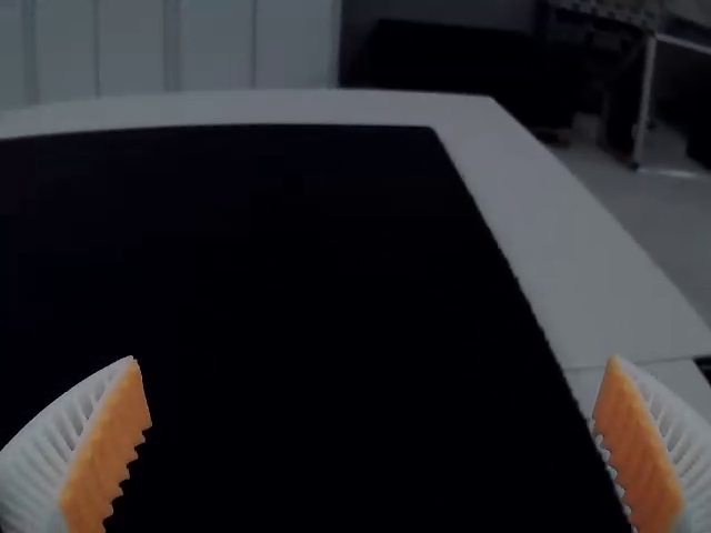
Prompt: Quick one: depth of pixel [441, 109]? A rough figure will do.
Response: 40in

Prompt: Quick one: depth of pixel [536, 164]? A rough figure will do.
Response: 32in

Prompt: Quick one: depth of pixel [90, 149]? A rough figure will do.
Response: 29in

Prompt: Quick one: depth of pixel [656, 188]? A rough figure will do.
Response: 107in

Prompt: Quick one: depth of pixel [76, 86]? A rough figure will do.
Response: 121in

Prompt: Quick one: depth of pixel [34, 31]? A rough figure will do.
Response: 111in

